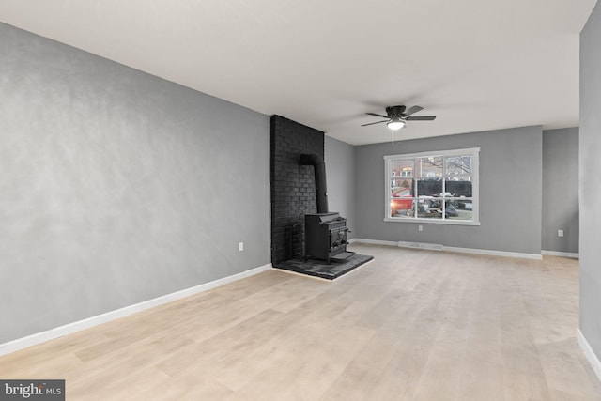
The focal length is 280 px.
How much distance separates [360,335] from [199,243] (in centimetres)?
212

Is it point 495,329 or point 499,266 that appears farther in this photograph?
point 499,266

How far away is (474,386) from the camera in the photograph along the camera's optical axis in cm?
170

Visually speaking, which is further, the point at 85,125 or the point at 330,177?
the point at 330,177

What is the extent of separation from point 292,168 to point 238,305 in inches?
99.9

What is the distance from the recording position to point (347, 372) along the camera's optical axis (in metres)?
1.85

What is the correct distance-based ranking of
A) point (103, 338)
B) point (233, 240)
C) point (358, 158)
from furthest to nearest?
point (358, 158)
point (233, 240)
point (103, 338)

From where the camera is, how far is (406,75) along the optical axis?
3.04 m

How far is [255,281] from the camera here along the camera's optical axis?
12.7 ft

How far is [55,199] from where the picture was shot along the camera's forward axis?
7.64ft

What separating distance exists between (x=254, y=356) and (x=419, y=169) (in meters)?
5.60

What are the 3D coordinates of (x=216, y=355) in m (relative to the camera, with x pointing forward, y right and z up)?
(2.07, -0.61, -1.13)

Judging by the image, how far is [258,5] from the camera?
75.0 inches

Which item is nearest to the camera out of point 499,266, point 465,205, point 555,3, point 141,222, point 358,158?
point 555,3

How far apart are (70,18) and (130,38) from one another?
379mm

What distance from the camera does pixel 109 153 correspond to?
2.66 metres

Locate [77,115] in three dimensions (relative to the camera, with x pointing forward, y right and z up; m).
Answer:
(2.46, -1.93, 0.73)

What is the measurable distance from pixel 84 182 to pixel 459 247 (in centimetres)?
629

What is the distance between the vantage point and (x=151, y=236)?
2.97 m

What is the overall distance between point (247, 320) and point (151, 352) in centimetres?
81

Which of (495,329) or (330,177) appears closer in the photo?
(495,329)

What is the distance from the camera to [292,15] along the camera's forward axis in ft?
6.63

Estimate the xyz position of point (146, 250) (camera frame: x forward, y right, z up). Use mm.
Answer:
(2918, -1583, -510)
